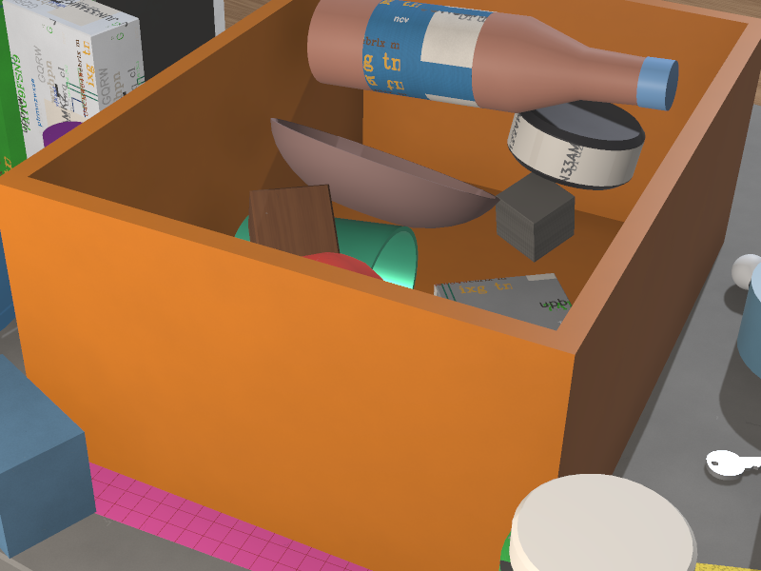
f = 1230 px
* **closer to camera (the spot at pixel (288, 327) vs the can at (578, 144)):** The spot at pixel (288, 327)
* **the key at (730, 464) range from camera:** 69.3 centimetres
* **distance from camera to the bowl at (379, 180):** 69.5 centimetres
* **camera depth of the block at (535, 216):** 76.2 centimetres
